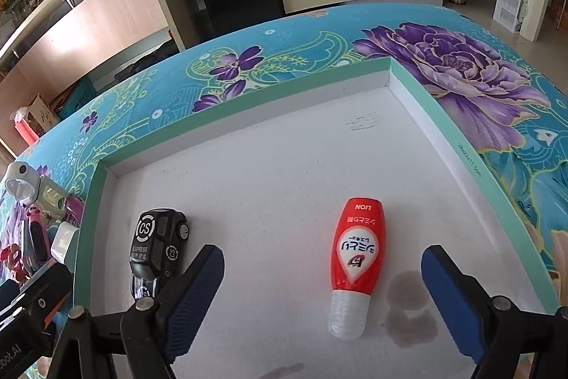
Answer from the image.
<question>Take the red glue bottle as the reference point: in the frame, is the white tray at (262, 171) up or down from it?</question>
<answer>Up</answer>
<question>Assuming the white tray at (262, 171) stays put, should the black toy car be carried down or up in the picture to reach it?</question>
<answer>Up</answer>
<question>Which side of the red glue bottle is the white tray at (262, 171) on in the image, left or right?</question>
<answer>Left</answer>
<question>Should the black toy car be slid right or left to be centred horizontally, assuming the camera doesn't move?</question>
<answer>Right</answer>
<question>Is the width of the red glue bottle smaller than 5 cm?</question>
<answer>Yes</answer>
